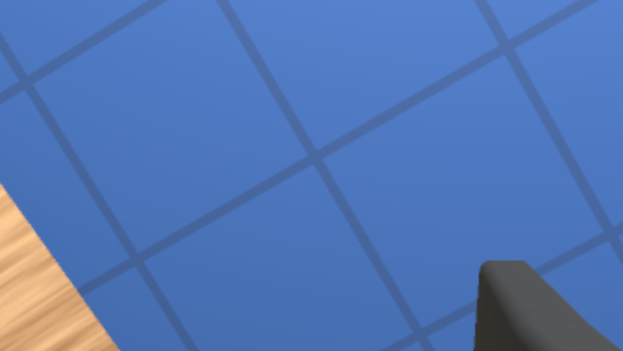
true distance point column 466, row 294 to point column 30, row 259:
10.4 centimetres
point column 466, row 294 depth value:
23.7 centimetres
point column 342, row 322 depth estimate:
23.9 centimetres
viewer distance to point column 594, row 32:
22.7 centimetres
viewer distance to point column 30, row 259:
23.6 centimetres
